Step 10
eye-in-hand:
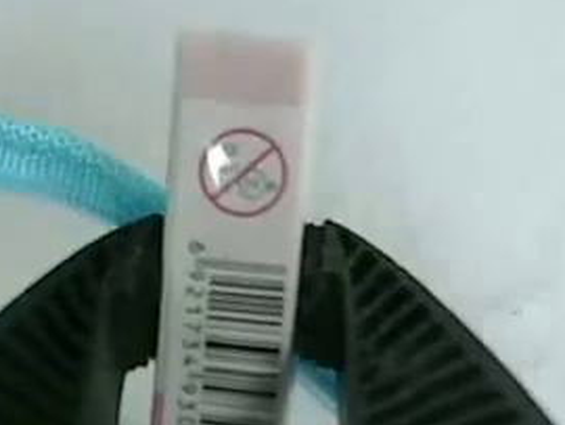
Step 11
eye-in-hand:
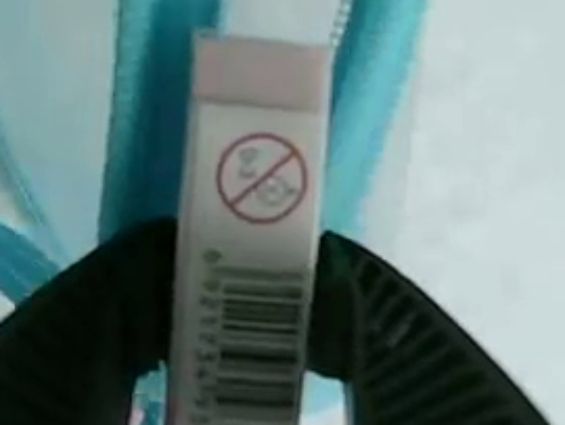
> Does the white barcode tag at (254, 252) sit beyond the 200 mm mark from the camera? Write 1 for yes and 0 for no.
0
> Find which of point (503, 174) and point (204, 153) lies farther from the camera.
Point (503, 174)
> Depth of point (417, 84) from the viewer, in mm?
286 mm
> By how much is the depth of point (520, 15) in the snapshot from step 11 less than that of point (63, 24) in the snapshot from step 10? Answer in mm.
116 mm
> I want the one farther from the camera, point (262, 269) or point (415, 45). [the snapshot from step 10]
Point (415, 45)
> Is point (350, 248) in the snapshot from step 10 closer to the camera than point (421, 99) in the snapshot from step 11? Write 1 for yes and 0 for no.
1
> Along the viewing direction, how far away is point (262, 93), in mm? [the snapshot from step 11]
123 mm
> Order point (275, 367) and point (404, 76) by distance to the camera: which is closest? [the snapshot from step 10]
Point (275, 367)
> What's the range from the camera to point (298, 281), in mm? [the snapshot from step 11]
126 mm
